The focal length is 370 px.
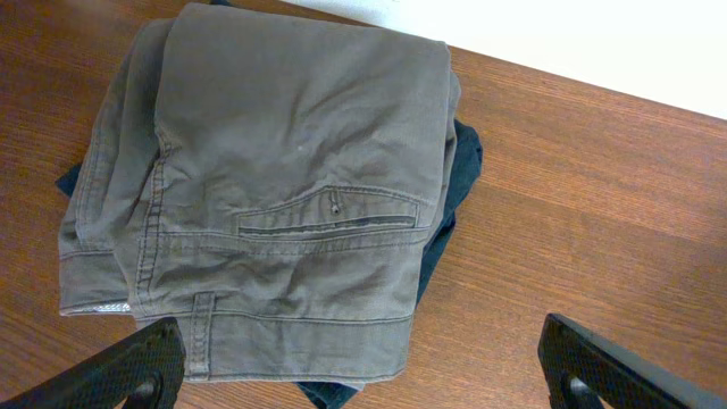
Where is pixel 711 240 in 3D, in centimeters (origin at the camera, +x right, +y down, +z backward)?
(33.9, 3.4, -35.6)

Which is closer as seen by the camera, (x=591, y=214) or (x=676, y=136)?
(x=591, y=214)

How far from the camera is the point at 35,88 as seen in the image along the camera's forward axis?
35.4cm

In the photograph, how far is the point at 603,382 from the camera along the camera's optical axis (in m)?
0.071

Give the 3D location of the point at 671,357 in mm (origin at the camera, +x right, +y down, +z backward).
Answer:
(272, 134, -323)

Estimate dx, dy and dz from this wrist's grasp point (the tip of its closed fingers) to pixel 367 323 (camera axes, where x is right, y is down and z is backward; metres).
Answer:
(0.003, 0.040, -0.137)

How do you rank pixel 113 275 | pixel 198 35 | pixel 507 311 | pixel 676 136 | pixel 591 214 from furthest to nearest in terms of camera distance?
pixel 676 136 → pixel 591 214 → pixel 507 311 → pixel 198 35 → pixel 113 275

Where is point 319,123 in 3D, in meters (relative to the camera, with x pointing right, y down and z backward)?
(-0.031, -0.057, -0.258)

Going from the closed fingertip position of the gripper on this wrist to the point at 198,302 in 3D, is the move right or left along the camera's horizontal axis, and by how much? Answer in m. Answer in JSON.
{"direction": "left", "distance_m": 0.097}

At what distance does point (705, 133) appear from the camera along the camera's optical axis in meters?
0.390

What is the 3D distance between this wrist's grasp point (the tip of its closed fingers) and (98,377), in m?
0.056

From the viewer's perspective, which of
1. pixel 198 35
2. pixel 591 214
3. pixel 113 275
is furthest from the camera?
pixel 591 214

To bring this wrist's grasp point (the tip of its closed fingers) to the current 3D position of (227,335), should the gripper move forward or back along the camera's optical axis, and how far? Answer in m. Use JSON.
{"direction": "forward", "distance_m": 0.116}

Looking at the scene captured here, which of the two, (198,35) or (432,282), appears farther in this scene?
(432,282)

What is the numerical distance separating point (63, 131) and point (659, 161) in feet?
1.936

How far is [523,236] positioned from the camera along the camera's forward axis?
0.345 m

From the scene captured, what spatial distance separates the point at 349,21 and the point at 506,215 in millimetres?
264

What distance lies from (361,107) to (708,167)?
38.1 centimetres

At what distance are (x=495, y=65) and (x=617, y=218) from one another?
0.652ft

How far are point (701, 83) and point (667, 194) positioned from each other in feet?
0.379

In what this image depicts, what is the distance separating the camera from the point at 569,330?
0.272ft

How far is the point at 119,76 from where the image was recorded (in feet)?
0.897

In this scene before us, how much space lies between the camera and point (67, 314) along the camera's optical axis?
0.241 m

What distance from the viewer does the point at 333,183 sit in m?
0.253

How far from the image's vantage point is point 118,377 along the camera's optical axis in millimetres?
71

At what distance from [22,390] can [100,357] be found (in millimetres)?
322

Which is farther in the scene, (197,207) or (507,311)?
(507,311)
